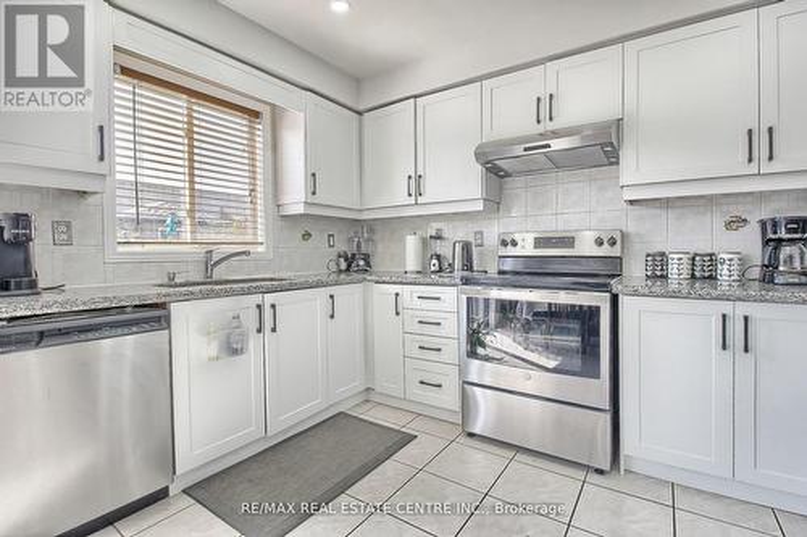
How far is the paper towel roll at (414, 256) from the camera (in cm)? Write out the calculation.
Opposite edges: (414, 233), (413, 273)
Real size ~ 30.7 cm
Size in the image = sqrt((414 - 413)**2 + (273 - 233)**2) = 40 px
Focal length ~ 390 px
Depth = focal length * real size / size in the image = 390 * 30.7 / 40 = 299.3 cm
